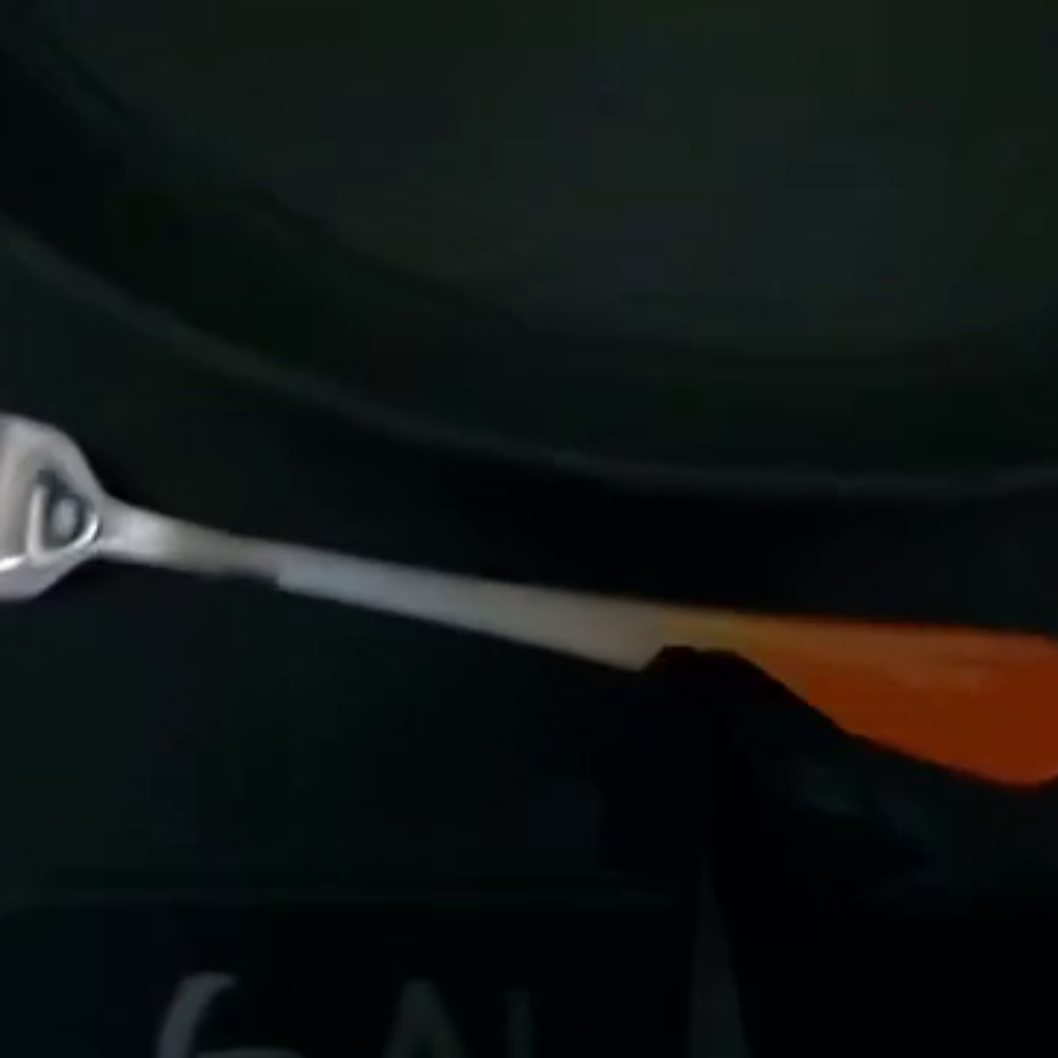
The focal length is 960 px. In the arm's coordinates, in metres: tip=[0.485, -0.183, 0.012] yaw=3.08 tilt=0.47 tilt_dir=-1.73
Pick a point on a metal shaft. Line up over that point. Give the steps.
Metal shaft: at (562, 618)
Going straight down, the gripper lands at: (708, 701)
Gap right in the image ≈ -0.018 m
Gap up in the image ≈ 0.010 m
Image right, in the arm's axes = (cos(yaw), sin(yaw)) = (cos(3.08), sin(3.08)) = (-0.998, 0.062)
Image up, in the arm's axes = (-sin(yaw), cos(yaw)) = (-0.062, -0.998)
Move = gap right * image right + gap up * image up = -0.018 * (-0.998, 0.062) + 0.010 * (-0.062, -0.998) = (0.017, -0.011) m
New position = tip + move = (0.485, -0.183) + (0.017, -0.011) = (0.502, -0.194) m
Length of the move = sqrt(0.017^2 + (-0.011)^2) = 0.02025 m
Lined up before moving (within 0.02 m)? 0.02025 >= 0.02, so no
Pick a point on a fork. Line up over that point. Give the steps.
Fork: at (418, 592)
Going straight down, the gripper lands at: (708, 701)
Gap right in the image ≈ -0.035 m
Gap up in the image ≈ 0.014 m
Image right, in the arm's axes = (cos(yaw), sin(yaw)) = (cos(3.08), sin(3.08)) = (-0.998, 0.062)
Image up, in the arm's axes = (-sin(yaw), cos(yaw)) = (-0.062, -0.998)
Move = gap right * image right + gap up * image up = -0.035 * (-0.998, 0.062) + 0.014 * (-0.062, -0.998) = (0.034, -0.016) m
New position = tip + move = (0.485, -0.183) + (0.034, -0.016) = (0.519, -0.199) m
Length of the move = sqrt(0.034^2 + (-0.016)^2) = 0.038 m
Lined up before moving (within 0.02 m)? 0.038 >= 0.02, so no
